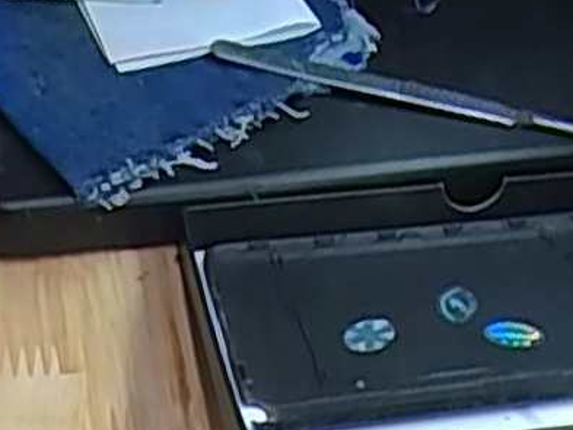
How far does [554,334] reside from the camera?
0.909ft

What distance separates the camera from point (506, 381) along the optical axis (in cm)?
26.0

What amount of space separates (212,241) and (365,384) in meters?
0.069

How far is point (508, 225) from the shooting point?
1.041 feet

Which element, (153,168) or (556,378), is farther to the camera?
(153,168)

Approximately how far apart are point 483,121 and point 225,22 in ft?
0.289

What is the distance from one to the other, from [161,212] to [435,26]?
0.400ft

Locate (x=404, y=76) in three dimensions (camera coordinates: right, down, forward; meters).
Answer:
(0.037, -0.043, 0.328)

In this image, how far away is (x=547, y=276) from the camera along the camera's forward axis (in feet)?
0.991

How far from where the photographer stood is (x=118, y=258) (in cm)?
30.2

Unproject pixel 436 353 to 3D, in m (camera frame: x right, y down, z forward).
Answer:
(0.038, 0.035, 0.271)

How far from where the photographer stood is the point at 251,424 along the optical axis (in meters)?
0.245

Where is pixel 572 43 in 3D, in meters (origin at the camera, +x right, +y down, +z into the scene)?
(0.096, -0.058, 0.356)

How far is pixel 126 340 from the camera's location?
0.284m

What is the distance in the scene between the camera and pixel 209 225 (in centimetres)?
30.0

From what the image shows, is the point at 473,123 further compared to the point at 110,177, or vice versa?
the point at 473,123

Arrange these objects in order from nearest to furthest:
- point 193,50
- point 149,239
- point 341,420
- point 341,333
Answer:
point 341,420 < point 341,333 < point 149,239 < point 193,50

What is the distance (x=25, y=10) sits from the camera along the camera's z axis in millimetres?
355

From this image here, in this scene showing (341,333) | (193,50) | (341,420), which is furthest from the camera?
(193,50)

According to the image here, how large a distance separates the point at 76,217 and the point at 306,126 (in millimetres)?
75

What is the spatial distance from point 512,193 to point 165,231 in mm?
105

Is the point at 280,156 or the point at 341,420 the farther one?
the point at 280,156
